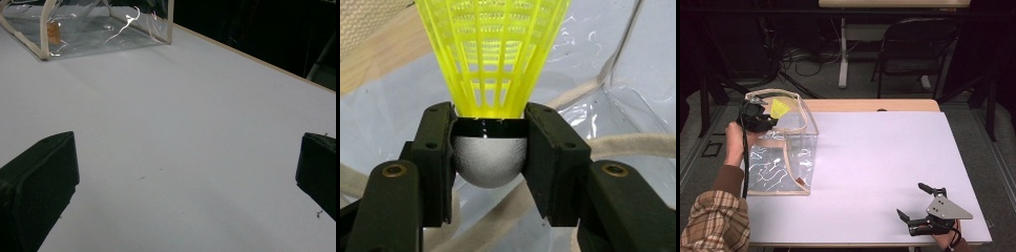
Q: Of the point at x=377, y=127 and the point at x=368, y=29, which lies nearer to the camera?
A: point at x=368, y=29
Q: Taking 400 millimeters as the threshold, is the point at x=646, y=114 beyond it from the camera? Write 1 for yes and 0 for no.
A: 0
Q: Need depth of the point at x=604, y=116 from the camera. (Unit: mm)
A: 243
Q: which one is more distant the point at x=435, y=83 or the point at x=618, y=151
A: point at x=435, y=83
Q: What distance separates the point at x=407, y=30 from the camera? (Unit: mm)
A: 288
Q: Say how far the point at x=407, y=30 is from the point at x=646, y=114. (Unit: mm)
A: 237
